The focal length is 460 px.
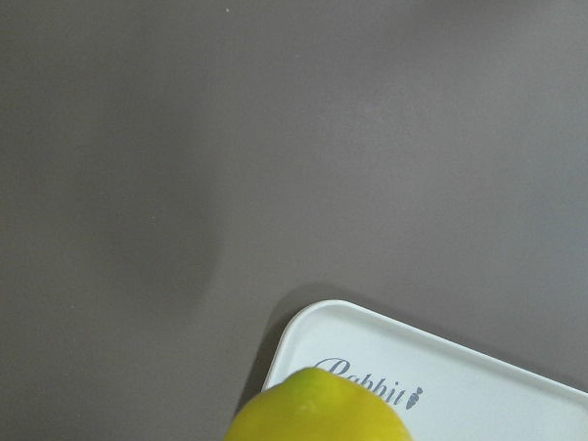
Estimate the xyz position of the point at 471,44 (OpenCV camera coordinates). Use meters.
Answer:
(0.131, -0.131, 0.339)

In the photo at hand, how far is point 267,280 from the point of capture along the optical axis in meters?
0.278

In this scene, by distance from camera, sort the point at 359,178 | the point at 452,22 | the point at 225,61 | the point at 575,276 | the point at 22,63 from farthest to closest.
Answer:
1. the point at 575,276
2. the point at 452,22
3. the point at 359,178
4. the point at 225,61
5. the point at 22,63

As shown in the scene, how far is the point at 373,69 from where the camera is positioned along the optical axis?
1.008 ft

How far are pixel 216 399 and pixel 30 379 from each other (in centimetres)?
9.9

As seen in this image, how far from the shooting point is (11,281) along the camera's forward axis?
0.748ft

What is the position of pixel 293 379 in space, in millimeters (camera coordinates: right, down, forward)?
(0, 53, 152)

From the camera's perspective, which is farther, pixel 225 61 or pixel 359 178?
pixel 359 178

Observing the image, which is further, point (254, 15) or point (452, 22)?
point (452, 22)

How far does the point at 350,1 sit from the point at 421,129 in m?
0.098

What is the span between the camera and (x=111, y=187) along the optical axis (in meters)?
0.246

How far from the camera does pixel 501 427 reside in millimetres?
343

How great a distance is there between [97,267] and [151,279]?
2.9 cm

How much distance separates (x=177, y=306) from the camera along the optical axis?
0.258m

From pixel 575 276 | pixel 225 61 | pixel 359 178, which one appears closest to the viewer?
pixel 225 61

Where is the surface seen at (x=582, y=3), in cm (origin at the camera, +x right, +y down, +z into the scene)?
(24.3, -18.3, 38.3)

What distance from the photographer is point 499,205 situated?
0.347 meters

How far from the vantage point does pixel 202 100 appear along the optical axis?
265 millimetres

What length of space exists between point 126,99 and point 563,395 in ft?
1.272

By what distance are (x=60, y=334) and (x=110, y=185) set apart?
0.271ft

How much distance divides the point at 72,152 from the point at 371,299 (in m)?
0.202

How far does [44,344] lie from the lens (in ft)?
0.765

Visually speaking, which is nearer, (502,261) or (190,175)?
(190,175)
